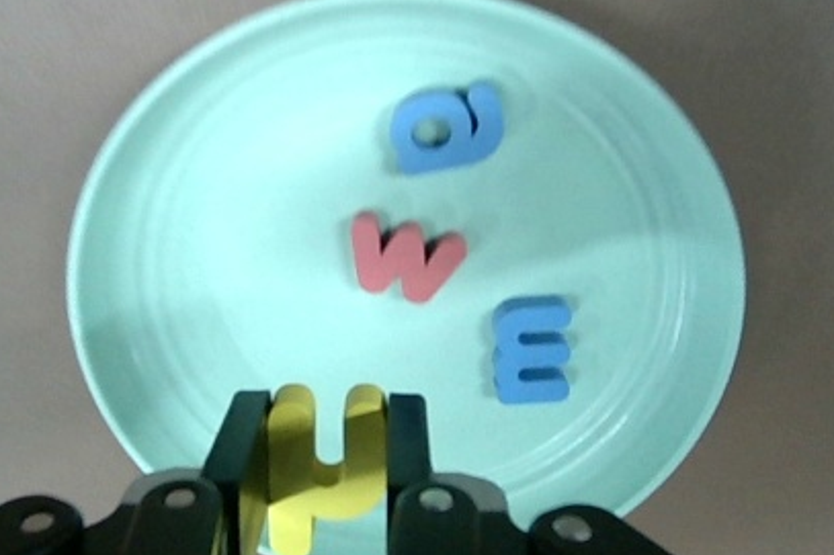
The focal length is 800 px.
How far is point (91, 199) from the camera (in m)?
0.228
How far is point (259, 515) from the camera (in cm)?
14.3
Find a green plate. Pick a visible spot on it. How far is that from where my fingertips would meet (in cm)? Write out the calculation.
Where the fingertips would meet: pixel (327, 462), depth ~ 16.4 cm
Green plate: pixel (214, 287), depth ~ 25.8 cm
Forward = object depth - fingertip depth = 25.8 - 16.4 = 9.4 cm
Right of the fingertips ~ -4.3 cm
Down from the fingertips ~ -2.1 cm
Distance = sqrt(forward**2 + right**2 + down**2) = sqrt(9.4**2 + (-4.3)**2 + (-2.1)**2) = 10.5 cm
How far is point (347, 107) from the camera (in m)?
0.235
